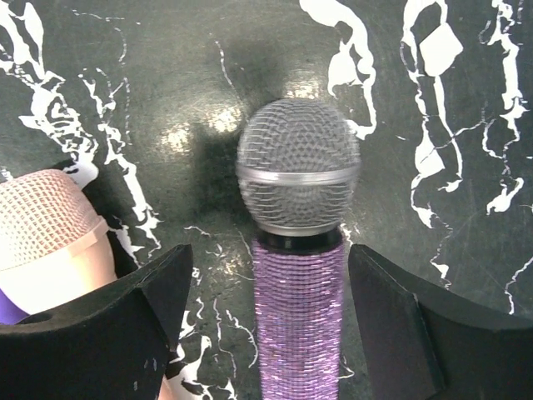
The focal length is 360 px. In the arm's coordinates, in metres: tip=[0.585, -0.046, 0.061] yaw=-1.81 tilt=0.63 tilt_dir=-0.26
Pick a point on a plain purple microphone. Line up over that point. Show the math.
Plain purple microphone: at (296, 150)
Spot straight below the gripper: (270, 249)
Gap right in the image ≈ 0.009 m
Gap up in the image ≈ 0.041 m
Image right, in the arm's axes = (cos(yaw), sin(yaw)) = (cos(-1.81), sin(-1.81)) = (-0.237, -0.972)
Image up, in the arm's axes = (-sin(yaw), cos(yaw)) = (0.972, -0.237)
Move = gap right · image right + gap up · image up = 0.009 · (-0.237, -0.972) + 0.041 · (0.972, -0.237) = (0.038, -0.018) m
Goal = tip + move = (0.585, -0.046) + (0.038, -0.018) = (0.623, -0.064) m
Length of the move = √(0.038² + (-0.018)²) = 0.042 m
Lined up to begin with (within 0.02 m)? 0.042 ≥ 0.02, so no
